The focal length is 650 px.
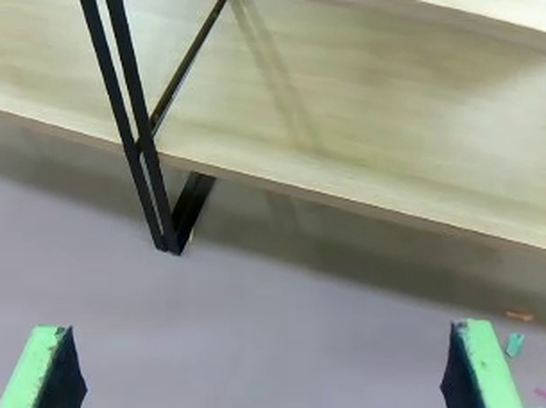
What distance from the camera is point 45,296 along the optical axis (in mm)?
579

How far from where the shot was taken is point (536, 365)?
542 millimetres

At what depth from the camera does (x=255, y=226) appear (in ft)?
2.034

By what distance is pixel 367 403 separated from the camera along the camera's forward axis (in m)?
0.529

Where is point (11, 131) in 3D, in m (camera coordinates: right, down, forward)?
(-0.292, -0.079, 0.681)

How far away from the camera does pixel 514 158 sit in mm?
464

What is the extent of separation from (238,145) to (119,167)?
22.9 centimetres

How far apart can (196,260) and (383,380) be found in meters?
0.204

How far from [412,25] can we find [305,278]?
245 mm

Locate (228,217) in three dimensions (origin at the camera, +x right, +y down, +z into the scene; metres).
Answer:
(-0.043, 0.013, 0.625)

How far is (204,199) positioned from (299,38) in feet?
0.634

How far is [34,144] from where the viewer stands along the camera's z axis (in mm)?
671

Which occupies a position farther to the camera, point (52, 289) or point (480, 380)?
point (52, 289)

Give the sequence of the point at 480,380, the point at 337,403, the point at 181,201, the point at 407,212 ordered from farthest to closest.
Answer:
the point at 181,201, the point at 337,403, the point at 407,212, the point at 480,380

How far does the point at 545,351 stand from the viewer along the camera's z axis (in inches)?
21.61

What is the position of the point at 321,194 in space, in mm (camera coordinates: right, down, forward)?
(34, -7, 450)

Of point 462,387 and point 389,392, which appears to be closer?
point 462,387

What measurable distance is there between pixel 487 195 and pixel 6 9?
45.5 centimetres

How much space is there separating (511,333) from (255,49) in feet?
1.120

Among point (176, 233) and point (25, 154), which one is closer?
point (176, 233)

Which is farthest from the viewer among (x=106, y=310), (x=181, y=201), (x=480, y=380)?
(x=181, y=201)

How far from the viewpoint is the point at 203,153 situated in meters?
0.466

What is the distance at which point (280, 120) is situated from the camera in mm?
482
